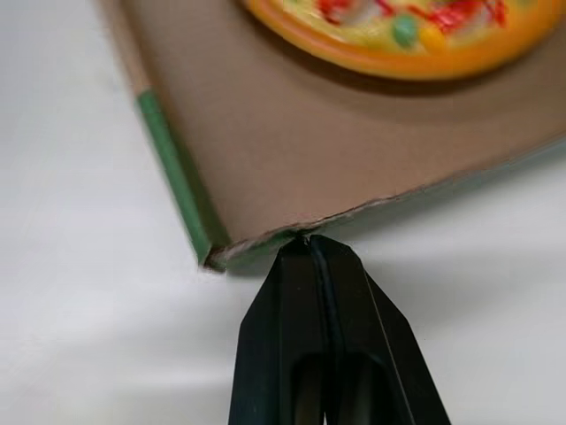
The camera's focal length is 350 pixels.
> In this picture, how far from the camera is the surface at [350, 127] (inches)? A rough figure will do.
5 inches
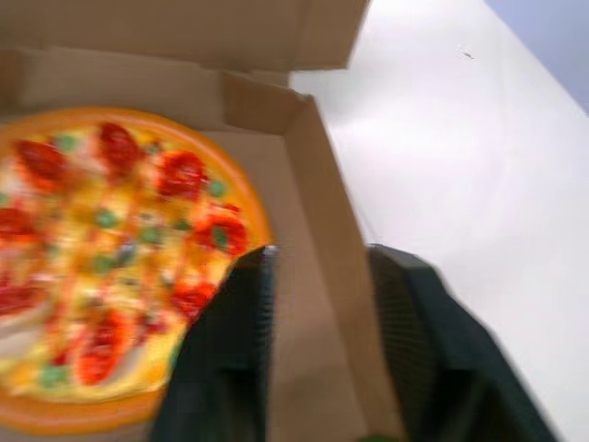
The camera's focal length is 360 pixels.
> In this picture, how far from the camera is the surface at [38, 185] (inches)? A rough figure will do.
7 inches
